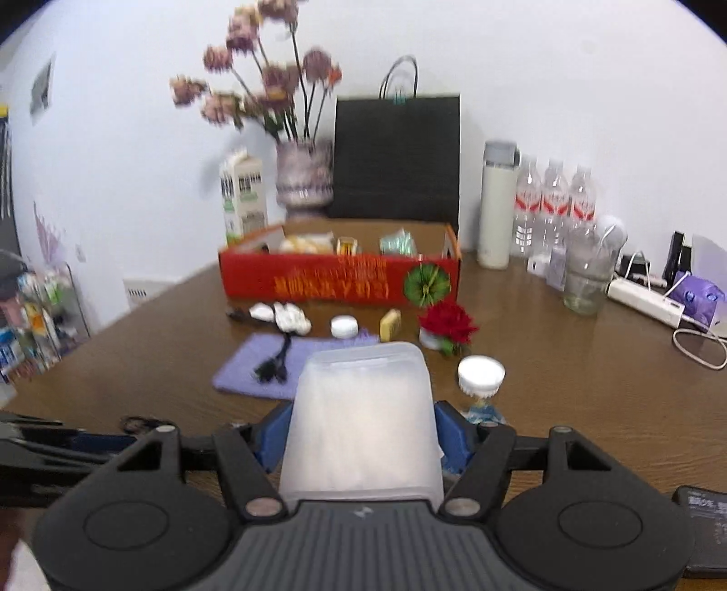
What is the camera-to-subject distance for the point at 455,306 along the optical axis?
331 mm

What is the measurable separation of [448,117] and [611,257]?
376 mm

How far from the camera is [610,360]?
311mm

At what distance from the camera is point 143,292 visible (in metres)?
1.114

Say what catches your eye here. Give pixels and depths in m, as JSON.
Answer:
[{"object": "white lid", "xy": [480, 372], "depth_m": 0.276}, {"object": "translucent white plastic box", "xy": [363, 409], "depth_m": 0.115}, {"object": "red cardboard box", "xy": [341, 282], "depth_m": 0.426}]

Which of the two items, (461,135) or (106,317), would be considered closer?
(461,135)

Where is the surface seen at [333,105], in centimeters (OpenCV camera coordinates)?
(-7.2, -50.8, 65.1)

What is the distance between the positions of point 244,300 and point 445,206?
400 millimetres

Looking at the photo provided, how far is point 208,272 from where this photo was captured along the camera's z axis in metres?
0.591

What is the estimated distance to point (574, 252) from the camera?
0.405 meters

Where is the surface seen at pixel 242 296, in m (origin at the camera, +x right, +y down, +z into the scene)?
(-0.176, -0.045, 0.465)

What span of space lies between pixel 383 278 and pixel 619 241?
0.547m

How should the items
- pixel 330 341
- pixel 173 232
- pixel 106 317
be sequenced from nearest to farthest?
pixel 330 341
pixel 173 232
pixel 106 317

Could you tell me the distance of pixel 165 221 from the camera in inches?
37.30

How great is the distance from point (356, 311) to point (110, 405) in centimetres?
30.7

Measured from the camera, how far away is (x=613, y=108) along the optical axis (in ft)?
1.544

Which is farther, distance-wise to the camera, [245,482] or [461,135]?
[461,135]

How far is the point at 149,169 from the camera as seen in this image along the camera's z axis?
872 mm
